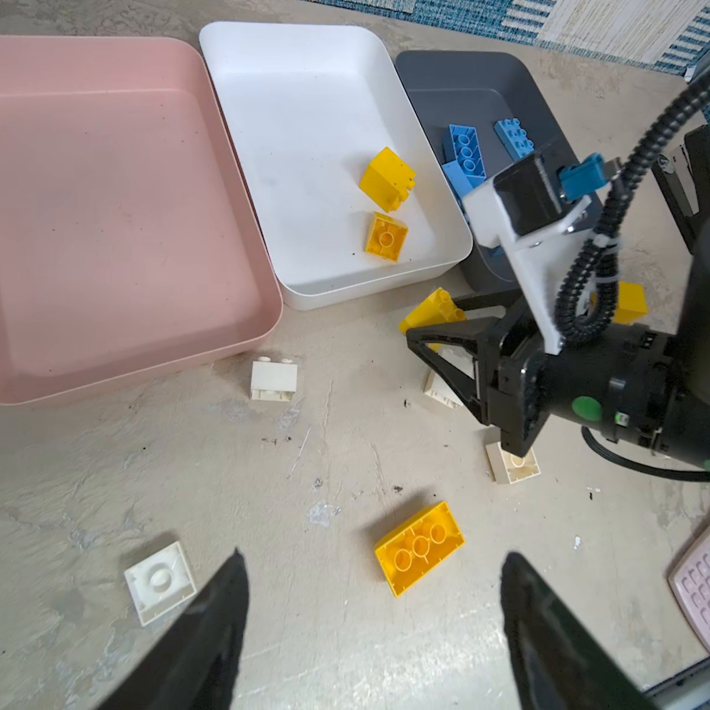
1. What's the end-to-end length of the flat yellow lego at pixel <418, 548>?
I'd put the flat yellow lego at pixel <418, 548> at 6.4 centimeters.
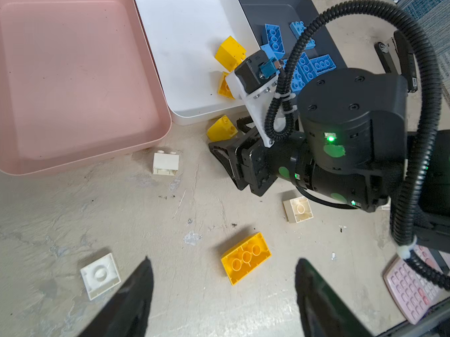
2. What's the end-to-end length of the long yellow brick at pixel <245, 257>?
I'd put the long yellow brick at pixel <245, 257> at 6.4 centimeters.
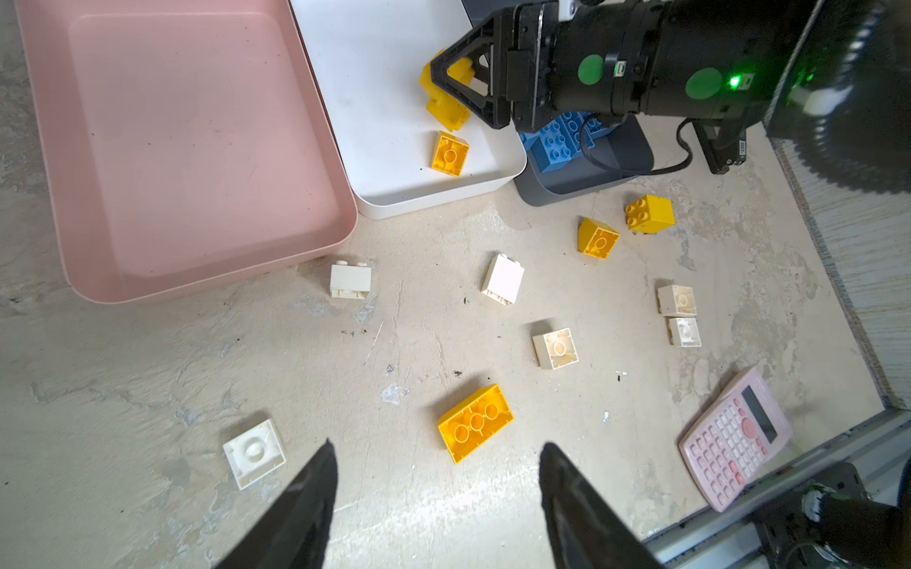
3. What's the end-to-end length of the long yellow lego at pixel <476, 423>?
I'd put the long yellow lego at pixel <476, 423> at 6.4 centimeters.
